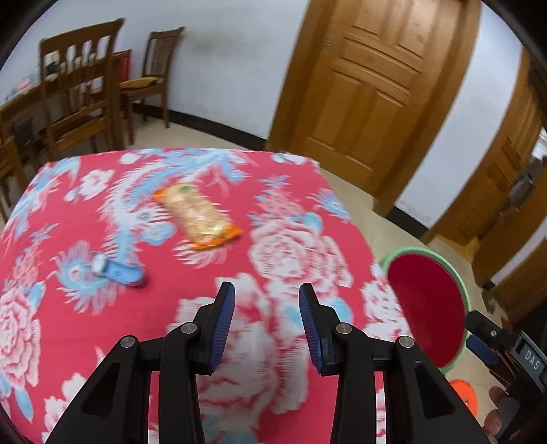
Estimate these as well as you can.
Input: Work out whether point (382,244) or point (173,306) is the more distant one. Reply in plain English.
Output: It's point (382,244).
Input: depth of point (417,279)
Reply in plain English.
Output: Roughly 36.4 centimeters.
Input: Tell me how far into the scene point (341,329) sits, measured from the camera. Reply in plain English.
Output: 7.5 centimeters, roughly.
